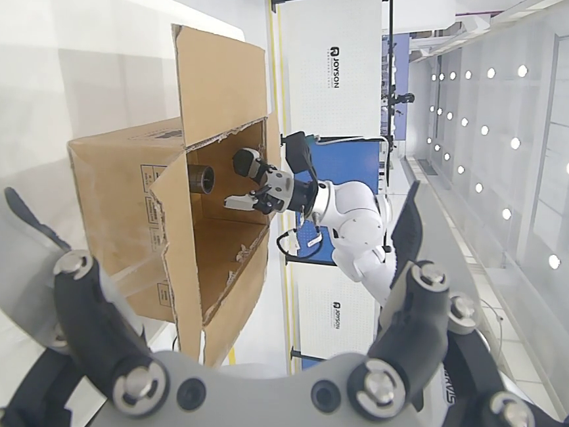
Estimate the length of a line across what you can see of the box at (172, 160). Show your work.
True size ≈ 34.1 cm
Opposite edges: (153, 318), (189, 28)
Size in pixels = √((189 - 153)² + (318 - 28)²) = 292 px
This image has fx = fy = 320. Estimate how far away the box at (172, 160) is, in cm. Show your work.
Depth = focal length · true size / size in pixels = 320 · 34.1 / 292 = 37.4 cm
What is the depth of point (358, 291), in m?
3.706
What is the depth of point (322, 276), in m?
3.824
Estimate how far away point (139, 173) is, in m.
0.341
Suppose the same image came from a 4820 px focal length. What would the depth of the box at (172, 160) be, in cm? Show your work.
Depth = focal length · true size / size in pixels = 4820 · 34.1 / 292 = 562.9 cm
